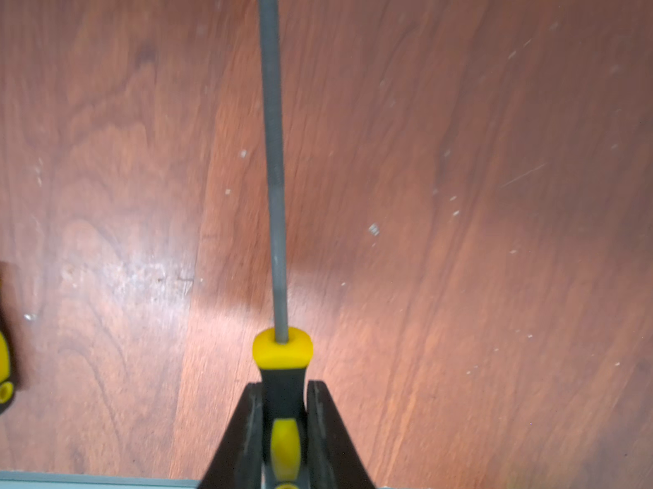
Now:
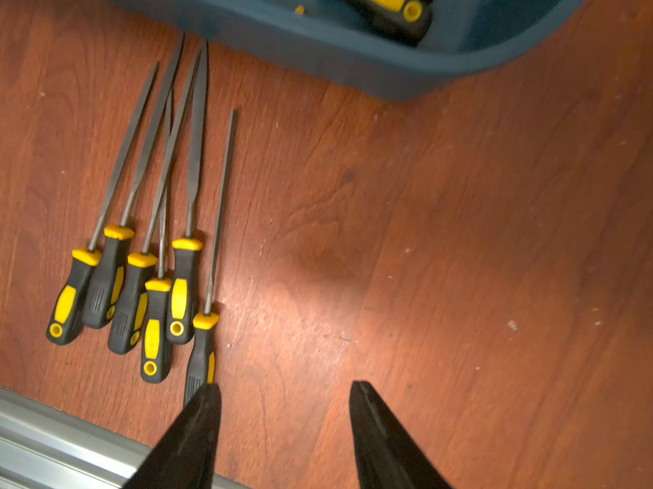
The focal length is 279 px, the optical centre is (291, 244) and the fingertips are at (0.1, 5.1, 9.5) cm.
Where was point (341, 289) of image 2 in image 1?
[168, 216]
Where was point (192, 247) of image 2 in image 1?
out of view
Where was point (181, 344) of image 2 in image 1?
out of view
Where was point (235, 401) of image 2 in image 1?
[58, 384]
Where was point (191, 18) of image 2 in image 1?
out of view
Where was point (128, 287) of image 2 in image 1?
out of view
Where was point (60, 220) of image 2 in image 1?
out of view
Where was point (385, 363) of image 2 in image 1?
[241, 298]
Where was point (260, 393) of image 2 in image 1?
[91, 366]
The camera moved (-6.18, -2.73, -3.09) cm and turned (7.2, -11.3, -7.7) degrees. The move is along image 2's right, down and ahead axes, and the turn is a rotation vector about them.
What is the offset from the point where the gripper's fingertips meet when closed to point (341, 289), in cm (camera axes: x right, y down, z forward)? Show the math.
Match in image 1: (168, 216)
Lens distortion: small
With the camera's turn undone = (168, 216) rotated by (-7.2, 11.3, 7.7) degrees = (232, 240)
Parallax in x = 232 - 341 = -109 px
Pixels from centre = 232 - 291 = -59 px
Depth = (focal length · move right - pixels from centre · move ahead) / parallax = (279 · (-6.18) - (-59) · (-3.09)) / (-109) = (-1724.22 - 182.31) / (-109) = -1906.53 / (-109) = 17.5 cm
Right of the camera ≈ 3.1 cm
Down from the camera ≈ 2.6 cm
From the fingertips = (right, down, depth) - fingertips = (3.1, 2.6, 17.5) - (0.1, 5.1, 9.5) = (3.0, -2.5, 8.0) cm
Between the fingers? no
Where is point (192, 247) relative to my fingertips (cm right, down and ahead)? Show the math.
Match in image 1: out of view, so can't triangulate
Depth by eye ≈ 16.8 cm
Right of the camera = (x - centre x) · depth / focal length = (192 - 291) · 16.8 / 279 = -6.0 cm
Down from the camera = (y - centre y) · depth / focal length = (247 - 244) · 16.8 / 279 = 0.2 cm
From the fingertips = (right, down, depth) - fingertips = (-6.0, 0.2, 16.8) - (0.1, 5.1, 9.5) = (-6.1, -4.9, 7.3) cm
Between the fingers? no
